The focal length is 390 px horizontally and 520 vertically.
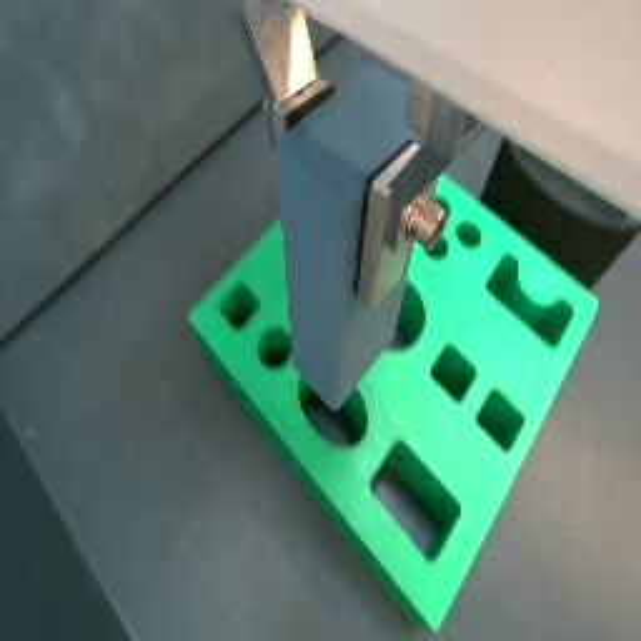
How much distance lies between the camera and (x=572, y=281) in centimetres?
31.4

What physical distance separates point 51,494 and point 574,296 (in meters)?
0.43

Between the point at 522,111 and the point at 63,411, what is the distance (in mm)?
366

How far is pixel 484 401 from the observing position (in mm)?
297

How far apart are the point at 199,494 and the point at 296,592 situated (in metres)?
0.09

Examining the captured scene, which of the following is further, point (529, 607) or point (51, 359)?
point (51, 359)

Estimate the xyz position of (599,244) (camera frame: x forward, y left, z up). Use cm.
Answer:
(33.0, -24.4, 5.1)

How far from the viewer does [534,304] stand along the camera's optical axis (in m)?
0.31

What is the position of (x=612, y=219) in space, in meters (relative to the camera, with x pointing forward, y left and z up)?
(0.364, -0.280, 0.073)

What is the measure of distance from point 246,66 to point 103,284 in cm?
23.8

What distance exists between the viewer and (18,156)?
33.1cm

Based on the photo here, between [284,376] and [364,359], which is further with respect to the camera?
[284,376]

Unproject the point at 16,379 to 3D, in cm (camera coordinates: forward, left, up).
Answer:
(33.6, 25.7, -3.6)

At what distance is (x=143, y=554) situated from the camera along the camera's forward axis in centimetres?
28.5

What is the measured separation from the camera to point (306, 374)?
197mm

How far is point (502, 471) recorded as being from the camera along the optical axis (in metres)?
0.26

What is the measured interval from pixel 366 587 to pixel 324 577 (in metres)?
0.03

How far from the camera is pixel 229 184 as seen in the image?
419 mm

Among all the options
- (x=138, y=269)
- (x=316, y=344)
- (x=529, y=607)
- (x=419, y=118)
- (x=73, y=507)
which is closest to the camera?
(x=419, y=118)

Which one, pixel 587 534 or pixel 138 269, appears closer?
pixel 587 534

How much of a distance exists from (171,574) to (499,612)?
0.23 m

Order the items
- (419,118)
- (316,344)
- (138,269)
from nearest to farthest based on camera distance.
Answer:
(419,118) → (316,344) → (138,269)

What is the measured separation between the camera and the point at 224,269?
0.38 meters
